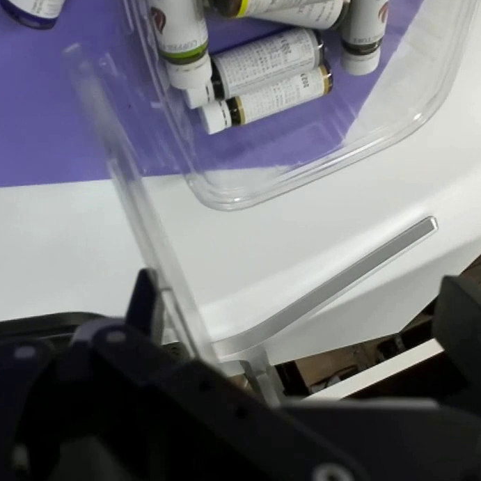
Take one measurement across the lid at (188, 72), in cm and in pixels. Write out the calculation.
Actual size ≈ 2.1 cm
Opposite edges: (169, 77), (211, 68)
Size in pixels = √((211 − 169)² + (77 − 68)²) = 43 px
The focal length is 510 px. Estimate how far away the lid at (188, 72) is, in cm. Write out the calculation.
Depth = focal length × actual size / size in pixels = 510 × 2.1 / 43 = 24.9 cm
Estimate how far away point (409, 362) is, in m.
0.538
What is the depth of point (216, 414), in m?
0.085
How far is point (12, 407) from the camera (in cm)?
9.1
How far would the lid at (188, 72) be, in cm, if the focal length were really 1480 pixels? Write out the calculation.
Depth = focal length × actual size / size in pixels = 1480 × 2.1 / 43 = 72.3 cm
